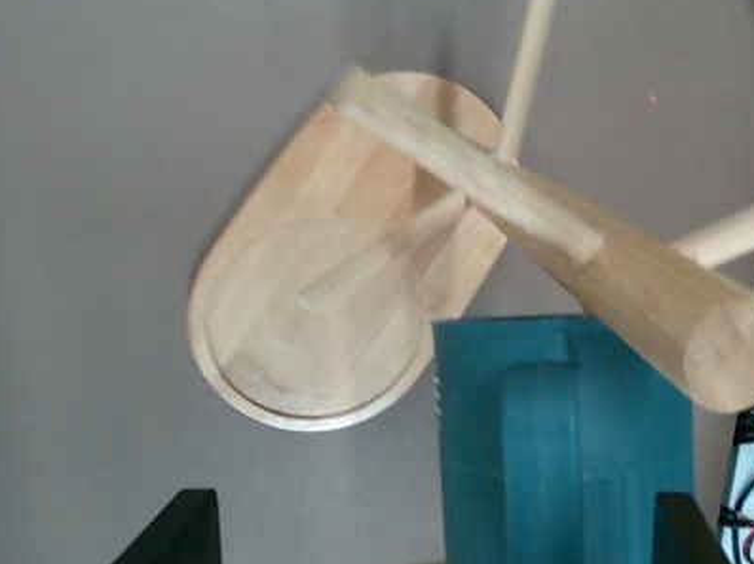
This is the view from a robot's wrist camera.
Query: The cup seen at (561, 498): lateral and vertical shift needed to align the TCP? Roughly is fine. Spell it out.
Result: one inch right and zero inches up
